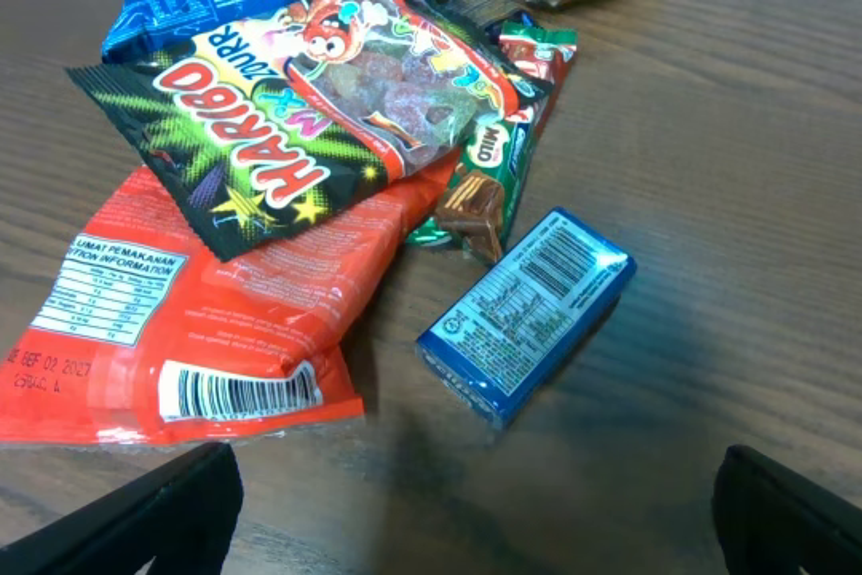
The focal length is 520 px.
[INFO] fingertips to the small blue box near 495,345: 3.0 inches
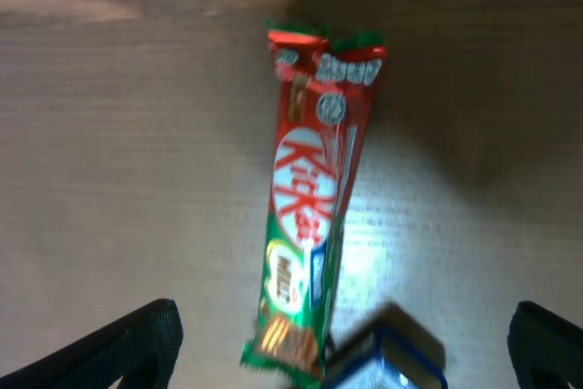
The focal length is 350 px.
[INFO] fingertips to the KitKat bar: 2.9 inches
